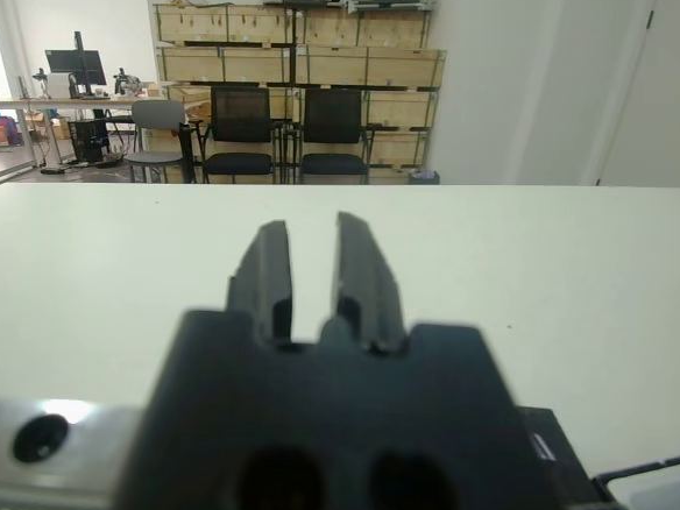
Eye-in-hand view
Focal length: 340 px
[request] what depth is the surface at <221, 361> at
[reply] 53 mm
[request] Who is nearer to the camera, the surface at <501, 289> or the surface at <83, 330>?
[reply] the surface at <83, 330>
[request] How far apart, point to point, are the surface at <557, 210> and the surface at <83, 330>?
[reply] 623 mm
[request] How far is the surface at <392, 8> from where the picture was taken?
[reply] 2543 mm
[request] Farther one, the surface at <372, 68> or the surface at <557, 210>?
[reply] the surface at <372, 68>
[request] Depth reading at the surface at <445, 2>?
[reply] 2476 mm
[request] Estimate the real-world distance between the surface at <501, 289> and the surface at <372, 68>.
[reply] 2740 mm
[request] Roughly how far is the surface at <392, 8> from the surface at <445, 2> in the actual scene?
[reply] 362 mm
